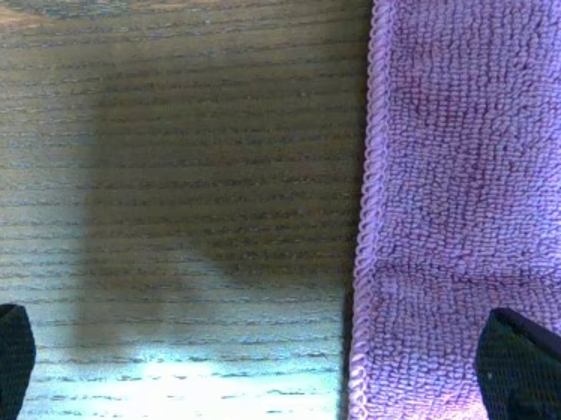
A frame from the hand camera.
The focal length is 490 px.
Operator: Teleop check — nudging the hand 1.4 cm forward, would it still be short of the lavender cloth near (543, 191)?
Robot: yes
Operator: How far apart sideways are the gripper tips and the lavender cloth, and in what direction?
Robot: 7.1 cm right
